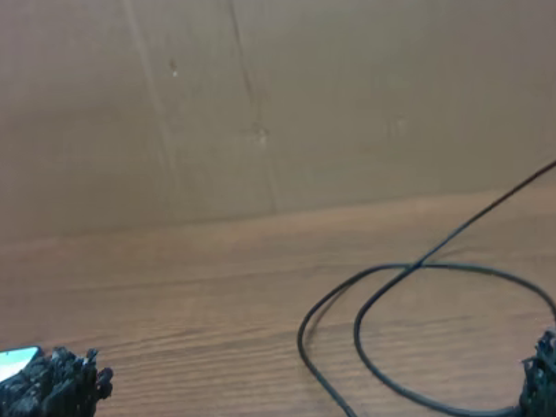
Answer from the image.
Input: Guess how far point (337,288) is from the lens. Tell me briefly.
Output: The depth is 45.9 centimetres.
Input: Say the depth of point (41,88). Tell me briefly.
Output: Around 67.2 centimetres.
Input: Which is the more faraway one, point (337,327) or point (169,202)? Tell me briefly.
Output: Point (169,202), by depth.
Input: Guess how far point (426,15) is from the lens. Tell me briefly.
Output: Somewhere near 52.4 centimetres.
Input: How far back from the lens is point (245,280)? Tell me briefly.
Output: It's about 52.6 centimetres away.
